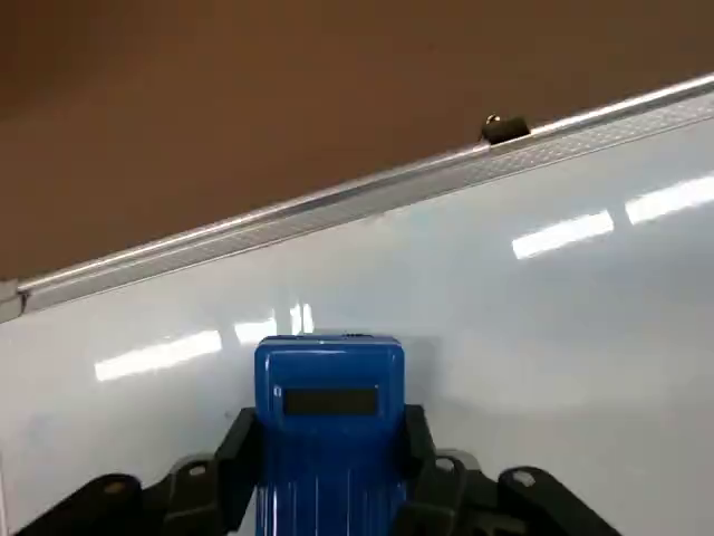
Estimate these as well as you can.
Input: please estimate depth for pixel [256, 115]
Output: approx. 0.206 meters
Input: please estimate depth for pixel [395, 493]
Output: approx. 0.138 meters
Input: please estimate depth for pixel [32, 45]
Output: approx. 0.235 meters
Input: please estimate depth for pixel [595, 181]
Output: approx. 0.164 meters
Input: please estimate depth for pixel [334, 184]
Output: approx. 0.181 meters
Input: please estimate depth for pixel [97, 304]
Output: approx. 0.197 meters
